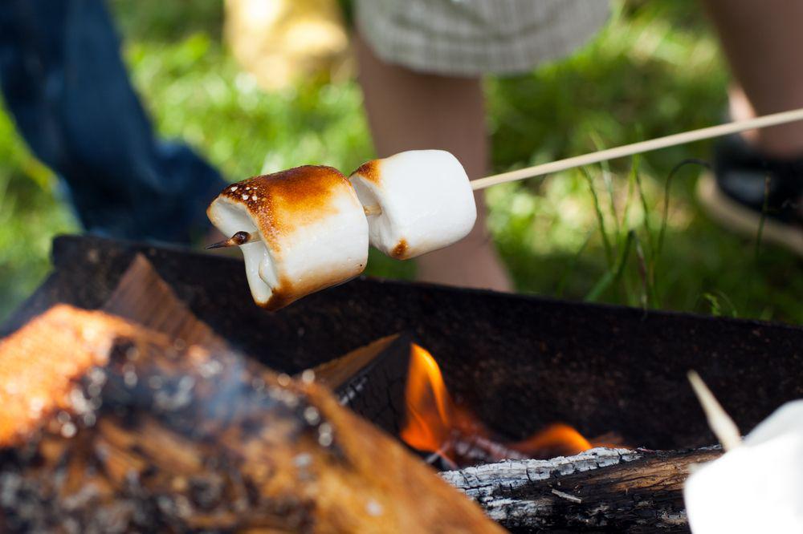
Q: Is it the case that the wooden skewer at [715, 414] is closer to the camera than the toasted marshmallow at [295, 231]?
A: Yes.
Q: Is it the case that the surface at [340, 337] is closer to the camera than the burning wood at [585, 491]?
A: No.
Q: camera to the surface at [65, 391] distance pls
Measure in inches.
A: 11.2 in.
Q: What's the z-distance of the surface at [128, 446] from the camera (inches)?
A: 10.7 in.
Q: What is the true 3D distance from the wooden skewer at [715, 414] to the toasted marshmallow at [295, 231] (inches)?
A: 4.2 in.
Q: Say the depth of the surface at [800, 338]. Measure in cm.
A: 34.6 cm.
